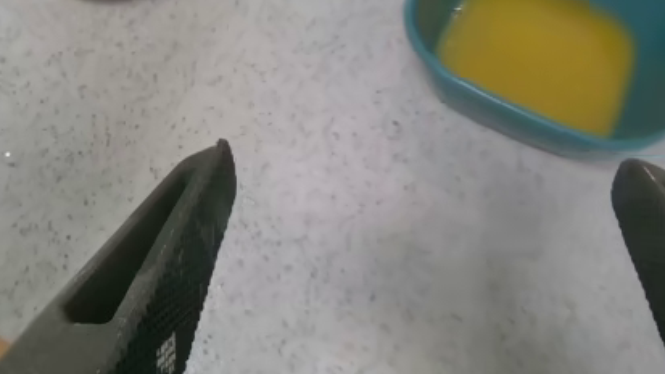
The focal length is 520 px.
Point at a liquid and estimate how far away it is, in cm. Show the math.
Pixel: (532, 42)
Edge pixels: (457, 12), (627, 86)
Size in the image = √((627 - 457)² + (86 - 12)²) = 185 px
Physical size ≈ 15.7 cm
Depth = focal length · physical size / size in the image = 520 · 15.7 / 185 = 44.1 cm
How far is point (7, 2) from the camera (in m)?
0.440
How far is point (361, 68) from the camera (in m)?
0.437
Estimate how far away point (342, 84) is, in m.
0.430
